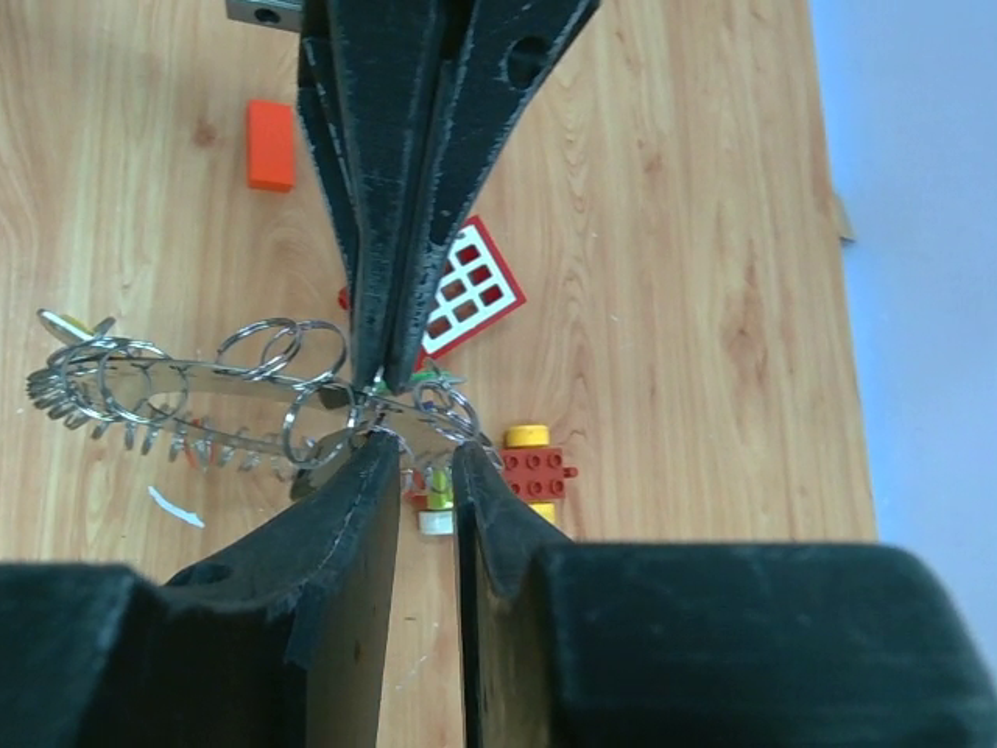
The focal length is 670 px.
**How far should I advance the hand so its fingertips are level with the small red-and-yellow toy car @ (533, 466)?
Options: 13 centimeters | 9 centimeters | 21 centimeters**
13 centimeters

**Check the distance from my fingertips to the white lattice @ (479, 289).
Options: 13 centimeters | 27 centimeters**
27 centimeters

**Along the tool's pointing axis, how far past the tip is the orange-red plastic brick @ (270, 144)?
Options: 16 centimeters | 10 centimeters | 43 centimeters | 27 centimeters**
27 centimeters

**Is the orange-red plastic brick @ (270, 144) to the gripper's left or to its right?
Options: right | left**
left

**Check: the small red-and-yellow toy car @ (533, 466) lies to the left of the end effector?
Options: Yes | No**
No

